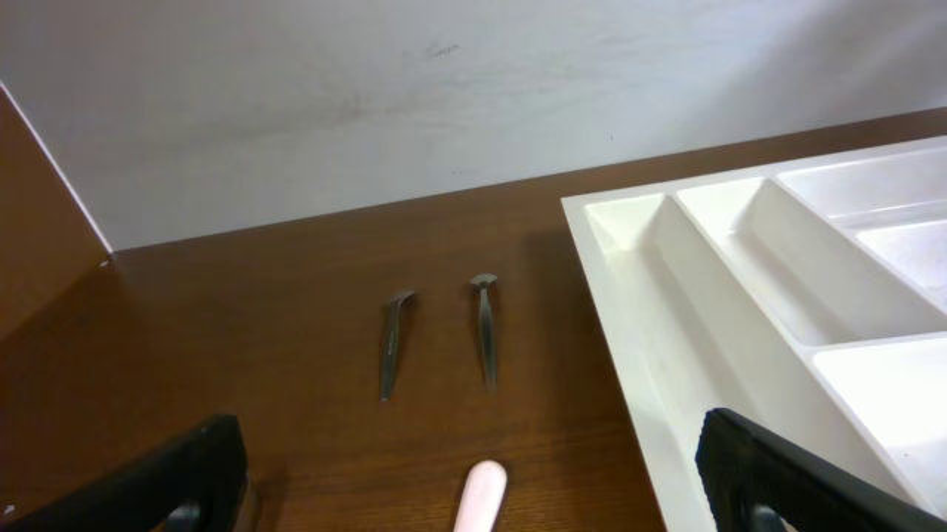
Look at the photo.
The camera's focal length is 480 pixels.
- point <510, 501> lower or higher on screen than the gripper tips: lower
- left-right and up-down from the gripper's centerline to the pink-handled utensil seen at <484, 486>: 1 cm right, 15 cm down
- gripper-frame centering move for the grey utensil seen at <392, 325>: 7 cm left, 15 cm down
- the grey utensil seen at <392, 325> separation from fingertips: 31 cm
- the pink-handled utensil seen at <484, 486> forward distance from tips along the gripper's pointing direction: 11 cm
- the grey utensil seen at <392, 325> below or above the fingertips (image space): above
